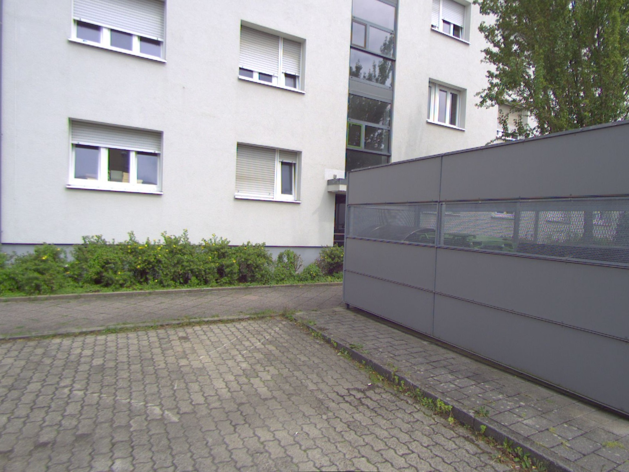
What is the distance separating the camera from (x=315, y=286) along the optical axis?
26.5ft

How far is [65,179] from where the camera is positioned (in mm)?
8457

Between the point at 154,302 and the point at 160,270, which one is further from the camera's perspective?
the point at 160,270

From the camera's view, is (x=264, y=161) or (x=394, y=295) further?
(x=264, y=161)

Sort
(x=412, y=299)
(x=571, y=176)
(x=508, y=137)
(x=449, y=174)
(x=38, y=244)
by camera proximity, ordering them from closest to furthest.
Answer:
(x=571, y=176) < (x=508, y=137) < (x=449, y=174) < (x=412, y=299) < (x=38, y=244)

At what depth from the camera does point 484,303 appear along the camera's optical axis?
3952 mm

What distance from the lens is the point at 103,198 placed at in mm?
8488

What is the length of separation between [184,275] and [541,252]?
6849 mm

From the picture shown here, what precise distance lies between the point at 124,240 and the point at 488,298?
6.90 m

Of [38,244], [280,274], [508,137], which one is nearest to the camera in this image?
[508,137]

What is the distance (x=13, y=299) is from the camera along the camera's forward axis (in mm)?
6177

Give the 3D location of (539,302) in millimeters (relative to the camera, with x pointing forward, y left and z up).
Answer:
(3474, -2104, -595)

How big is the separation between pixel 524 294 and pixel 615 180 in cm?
124

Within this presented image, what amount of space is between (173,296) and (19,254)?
2943mm

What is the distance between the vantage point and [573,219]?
3.21 meters

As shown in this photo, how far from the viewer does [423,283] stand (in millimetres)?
4834

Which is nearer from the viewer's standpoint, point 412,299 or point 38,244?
point 412,299

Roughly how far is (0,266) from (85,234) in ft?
5.33

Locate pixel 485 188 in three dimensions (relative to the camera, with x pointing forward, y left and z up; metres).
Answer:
(3.98, -1.81, 0.48)

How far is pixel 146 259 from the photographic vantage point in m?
7.75

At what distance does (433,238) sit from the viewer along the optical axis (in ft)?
15.3

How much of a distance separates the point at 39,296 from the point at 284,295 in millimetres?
3828

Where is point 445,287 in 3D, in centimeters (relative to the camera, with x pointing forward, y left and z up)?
(451, -156, -59)
